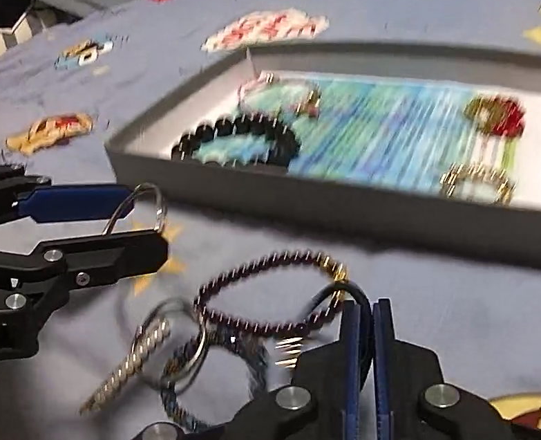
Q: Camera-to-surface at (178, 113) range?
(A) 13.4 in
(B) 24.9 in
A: (A)
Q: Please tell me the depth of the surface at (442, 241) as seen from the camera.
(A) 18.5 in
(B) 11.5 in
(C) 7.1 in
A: (C)
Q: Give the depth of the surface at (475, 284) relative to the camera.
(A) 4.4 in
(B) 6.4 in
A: (B)
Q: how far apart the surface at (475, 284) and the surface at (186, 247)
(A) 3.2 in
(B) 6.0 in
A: (B)
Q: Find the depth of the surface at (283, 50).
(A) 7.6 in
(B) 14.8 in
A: (B)
